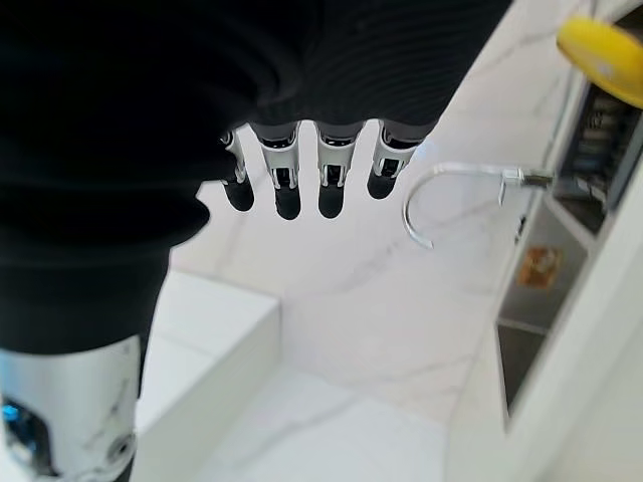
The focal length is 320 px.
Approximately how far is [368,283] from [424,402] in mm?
527

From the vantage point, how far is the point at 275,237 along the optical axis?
118.3 cm

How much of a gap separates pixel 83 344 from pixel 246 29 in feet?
0.22

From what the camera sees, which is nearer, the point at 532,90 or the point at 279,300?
the point at 532,90

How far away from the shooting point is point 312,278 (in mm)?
1189

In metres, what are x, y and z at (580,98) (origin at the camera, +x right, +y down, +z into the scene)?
(0.514, -0.301, 0.588)

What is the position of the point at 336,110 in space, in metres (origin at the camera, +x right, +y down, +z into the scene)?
(0.007, -0.038, 0.081)

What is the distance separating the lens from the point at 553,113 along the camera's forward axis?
73.4 cm

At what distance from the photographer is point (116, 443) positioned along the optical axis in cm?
8.2

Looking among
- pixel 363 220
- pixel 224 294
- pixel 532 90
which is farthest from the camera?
pixel 224 294

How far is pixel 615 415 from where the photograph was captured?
0.41 meters

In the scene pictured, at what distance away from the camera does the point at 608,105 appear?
0.57m

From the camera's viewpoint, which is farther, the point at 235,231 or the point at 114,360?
the point at 235,231

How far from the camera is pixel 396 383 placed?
48.37 inches

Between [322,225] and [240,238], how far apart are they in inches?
14.19

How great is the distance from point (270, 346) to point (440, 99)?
1.27 meters

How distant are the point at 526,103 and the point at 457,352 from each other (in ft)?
2.50

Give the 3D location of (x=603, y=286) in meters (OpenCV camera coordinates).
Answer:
(0.358, 0.035, 0.379)

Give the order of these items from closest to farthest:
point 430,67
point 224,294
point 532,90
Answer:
1. point 430,67
2. point 532,90
3. point 224,294

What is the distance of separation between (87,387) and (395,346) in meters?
1.20

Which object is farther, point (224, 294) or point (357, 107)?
point (224, 294)

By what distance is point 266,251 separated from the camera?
122.8 centimetres

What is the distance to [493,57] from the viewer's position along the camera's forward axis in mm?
738
